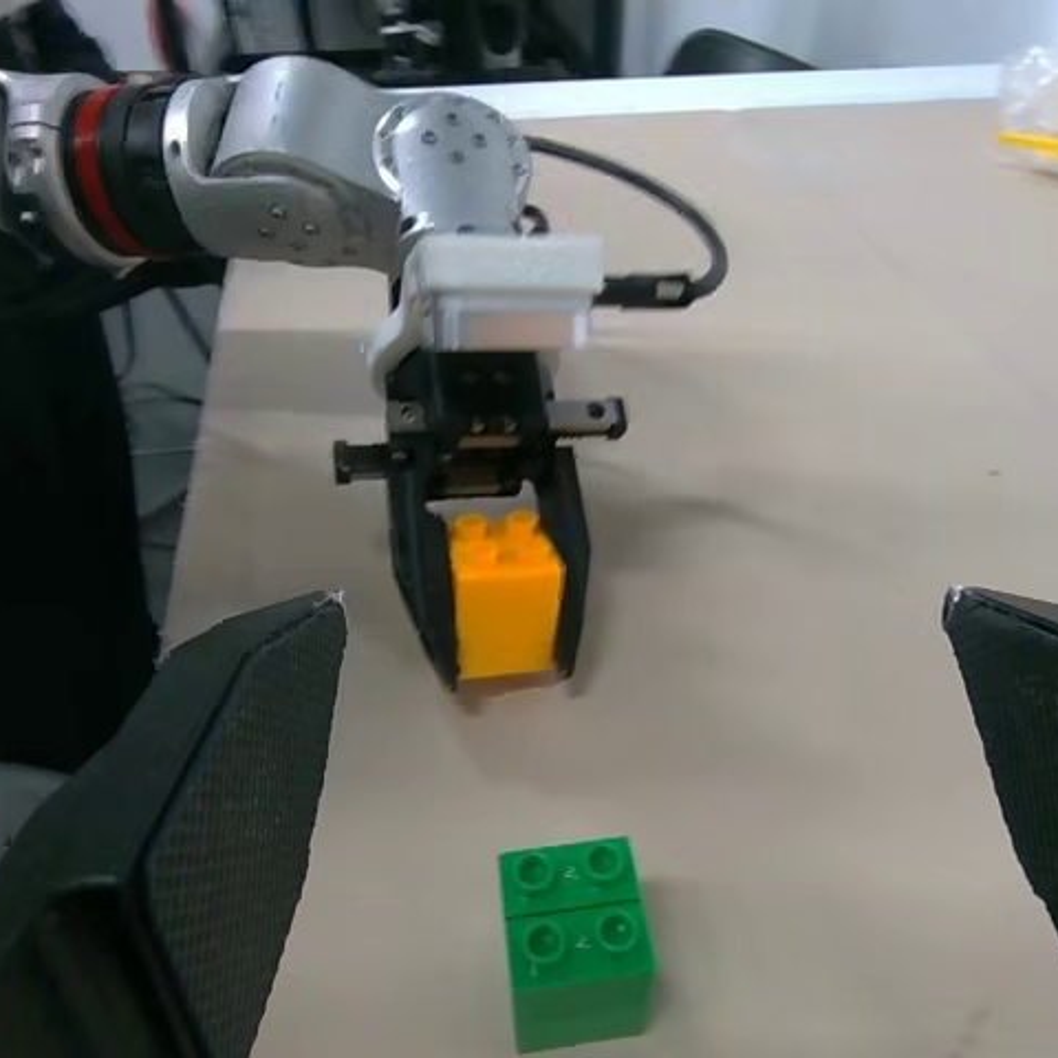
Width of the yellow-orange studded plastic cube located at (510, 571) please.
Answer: The yellow-orange studded plastic cube located at (510, 571) is roughly 30 mm across.
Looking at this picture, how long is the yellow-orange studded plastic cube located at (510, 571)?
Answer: The longest measurement of the yellow-orange studded plastic cube located at (510, 571) is around 46 mm.
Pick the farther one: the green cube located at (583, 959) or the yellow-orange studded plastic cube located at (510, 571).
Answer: As for the green cube located at (583, 959) and the yellow-orange studded plastic cube located at (510, 571), the farther away is the yellow-orange studded plastic cube.
